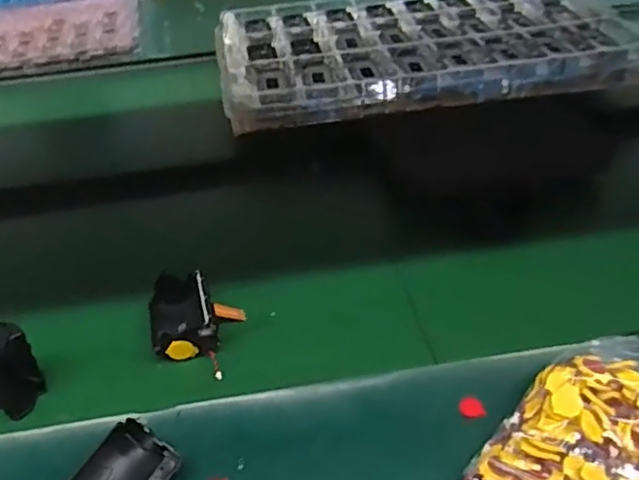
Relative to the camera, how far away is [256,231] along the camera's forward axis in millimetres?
668

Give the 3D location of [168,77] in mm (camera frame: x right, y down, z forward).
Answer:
(-235, -253, 940)

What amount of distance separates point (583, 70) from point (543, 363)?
0.44 meters

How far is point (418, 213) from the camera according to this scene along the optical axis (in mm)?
658

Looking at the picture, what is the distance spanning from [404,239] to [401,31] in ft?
1.12

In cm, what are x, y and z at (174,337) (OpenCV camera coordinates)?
(-11.3, 7.6, 46.5)

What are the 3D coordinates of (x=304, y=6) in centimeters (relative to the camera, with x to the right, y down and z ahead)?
(-2.3, -34.5, 91.0)

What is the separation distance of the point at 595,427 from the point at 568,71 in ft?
1.56

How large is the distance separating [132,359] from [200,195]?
244mm

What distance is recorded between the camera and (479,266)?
58.3 cm

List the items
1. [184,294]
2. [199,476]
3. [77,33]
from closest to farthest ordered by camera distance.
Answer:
1. [199,476]
2. [184,294]
3. [77,33]

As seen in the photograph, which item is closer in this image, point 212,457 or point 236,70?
point 212,457

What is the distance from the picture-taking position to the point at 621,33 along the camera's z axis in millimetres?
796

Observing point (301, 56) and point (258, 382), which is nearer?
point (258, 382)

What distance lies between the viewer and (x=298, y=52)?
806 millimetres

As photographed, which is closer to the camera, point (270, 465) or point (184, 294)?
point (270, 465)

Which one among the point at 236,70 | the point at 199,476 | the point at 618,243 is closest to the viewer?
the point at 199,476

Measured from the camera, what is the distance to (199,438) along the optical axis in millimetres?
415

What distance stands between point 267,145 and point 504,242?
0.28 metres

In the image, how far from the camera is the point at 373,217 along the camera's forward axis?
25.76 inches

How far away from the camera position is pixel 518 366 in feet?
1.46

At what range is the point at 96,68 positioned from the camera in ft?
3.07

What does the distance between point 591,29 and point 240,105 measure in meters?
0.47
